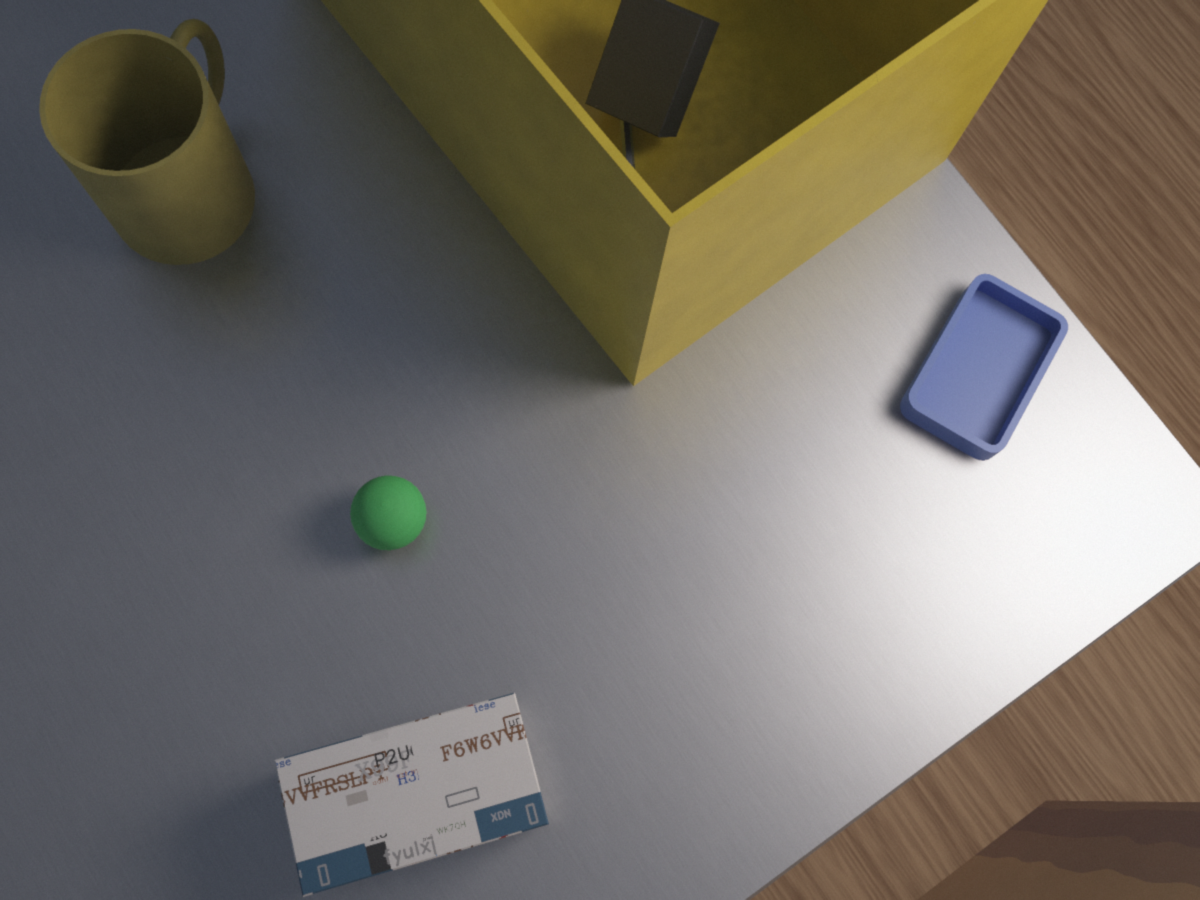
Which of these two is further from the camera: the box located at (409,793), the mug located at (140,124)?
the mug
What depth would a depth sensor at the camera report for the ball located at (388,512)?
68.3 cm
Tell me how far into the scene the spot at pixel (216,70) sits, measured from the camera.
74.9 cm
